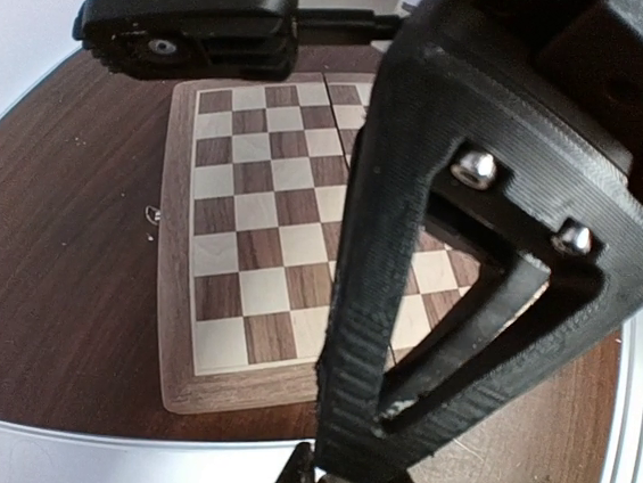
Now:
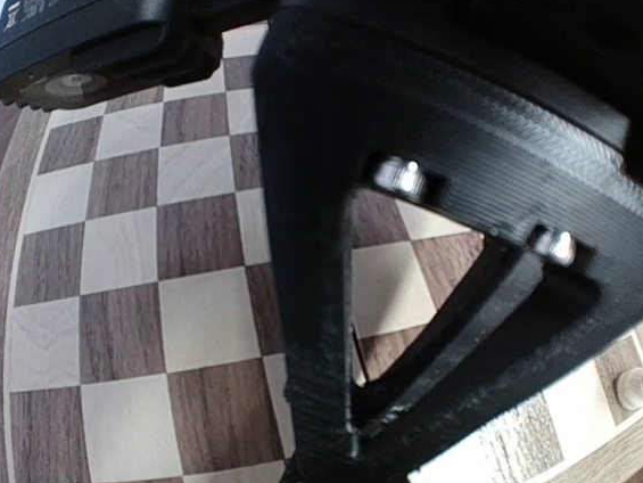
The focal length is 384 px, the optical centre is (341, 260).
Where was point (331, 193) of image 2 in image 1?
moved
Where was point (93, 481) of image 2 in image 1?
[244, 315]
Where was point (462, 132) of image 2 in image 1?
moved
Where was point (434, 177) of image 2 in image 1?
moved
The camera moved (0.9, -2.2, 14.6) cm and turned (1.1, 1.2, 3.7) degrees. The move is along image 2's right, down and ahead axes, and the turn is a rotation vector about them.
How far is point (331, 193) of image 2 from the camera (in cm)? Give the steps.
Same point in image 1: it moved, so can't triangulate
Depth by eye ≈ 4.0 cm
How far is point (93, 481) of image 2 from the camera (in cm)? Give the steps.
Same point in image 1: (244, 315)
Lens distortion: too large to triangulate
Depth by eye ≈ 8.3 cm
